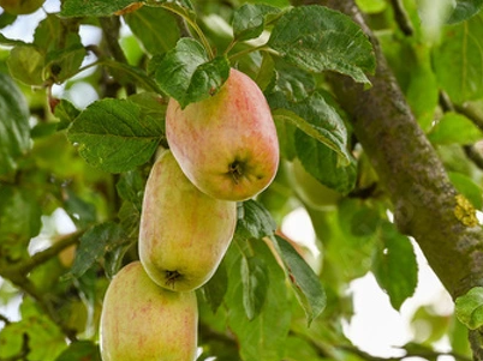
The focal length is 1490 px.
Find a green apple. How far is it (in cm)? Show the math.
Location: (182, 228)
Endpoints: (167, 150), (192, 289)
Size in pixels = √((192 - 167)² + (289 - 150)²) = 141 px
Real size ≈ 7.7 cm
Distance = focal length × real size / size in pixels = 1490 × 7.7 / 141 = 81.4 cm
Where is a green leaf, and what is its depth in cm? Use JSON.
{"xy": [269, 317], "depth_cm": 105.3}
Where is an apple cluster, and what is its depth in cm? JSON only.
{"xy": [186, 229], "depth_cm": 81.4}
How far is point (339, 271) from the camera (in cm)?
133.4
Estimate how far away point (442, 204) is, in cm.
91.8
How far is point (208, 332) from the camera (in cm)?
118.7
